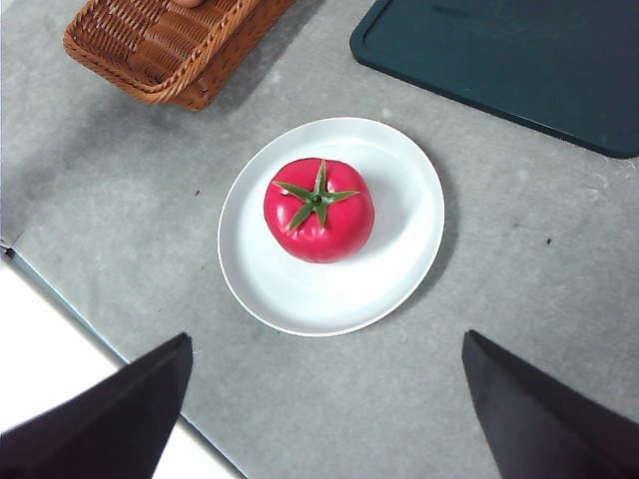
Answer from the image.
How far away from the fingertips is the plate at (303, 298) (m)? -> 0.230 metres
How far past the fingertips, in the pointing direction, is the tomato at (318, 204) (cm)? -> 19.3 centimetres
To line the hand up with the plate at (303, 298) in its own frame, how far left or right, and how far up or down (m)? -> left by 0.020 metres, then down by 0.100 metres
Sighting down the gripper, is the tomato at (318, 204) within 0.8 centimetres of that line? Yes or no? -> no
